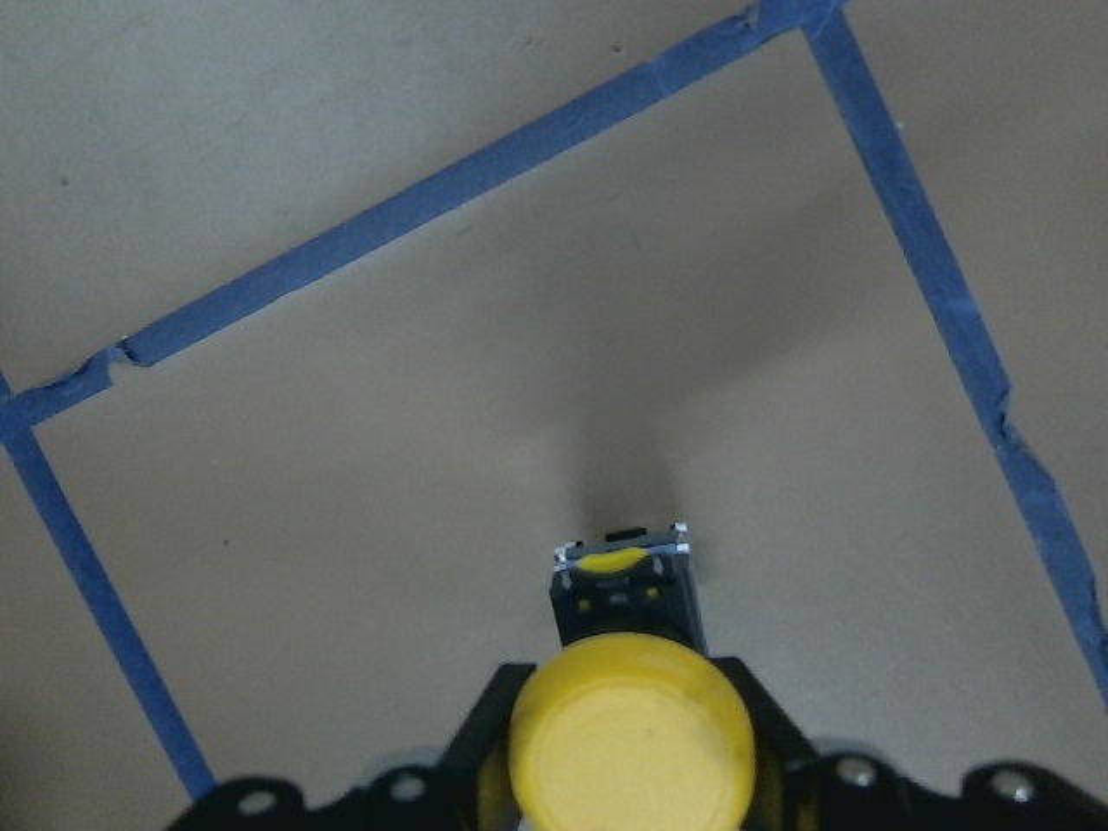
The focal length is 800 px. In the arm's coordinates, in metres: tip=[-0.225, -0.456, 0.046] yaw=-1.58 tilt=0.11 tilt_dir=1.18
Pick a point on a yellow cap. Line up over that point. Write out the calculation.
Yellow cap: at (639, 743)
Where the gripper would land: (617, 707)
Error right in the picture ≈ 0.005 m
Error up in the picture ≈ 0.004 m
Picture right, in the arm's axes = (cos(yaw), sin(yaw)) = (cos(-1.58), sin(-1.58)) = (-0.009, -1.000)
Picture up, in the arm's axes = (-sin(yaw), cos(yaw)) = (1.000, -0.009)
Move = error right × picture right + error up × picture up = 0.005 × (-0.009, -1.000) + 0.004 × (1.000, -0.009) = (0.004, -0.005) m
New position = tip + move = (-0.225, -0.456) + (0.004, -0.005) = (-0.221, -0.461) m
Distance to move = √(0.004² + (-0.005)²) = 0.006 m
Lined up already (within 0.02 m)? 0.006 < 0.02, so yes
